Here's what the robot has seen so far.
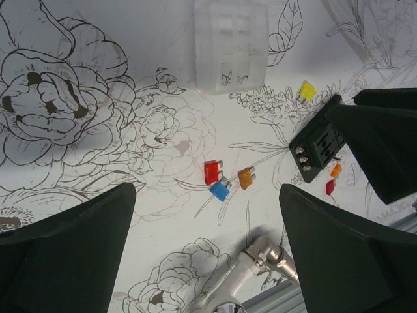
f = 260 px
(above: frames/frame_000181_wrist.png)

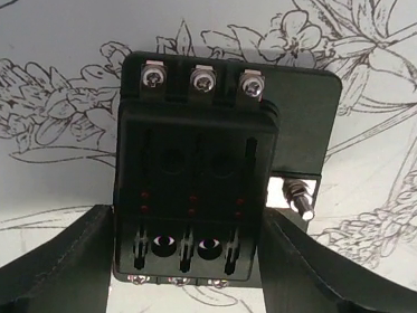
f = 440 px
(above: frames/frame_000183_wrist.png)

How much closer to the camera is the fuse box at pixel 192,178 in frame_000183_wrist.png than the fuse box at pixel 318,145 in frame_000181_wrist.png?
13.0 cm
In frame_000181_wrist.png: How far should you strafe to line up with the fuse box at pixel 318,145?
right 12.0 cm
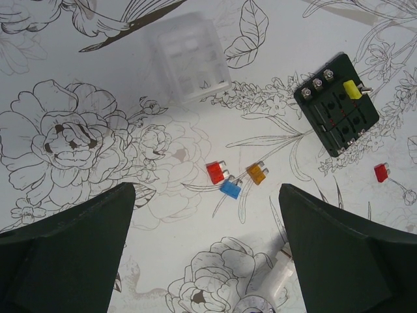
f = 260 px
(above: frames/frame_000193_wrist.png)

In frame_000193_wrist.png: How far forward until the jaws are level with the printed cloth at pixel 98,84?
10.2 cm
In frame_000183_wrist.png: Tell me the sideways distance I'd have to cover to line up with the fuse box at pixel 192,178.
right 0.6 cm
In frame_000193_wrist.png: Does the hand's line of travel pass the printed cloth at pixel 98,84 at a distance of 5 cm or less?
no
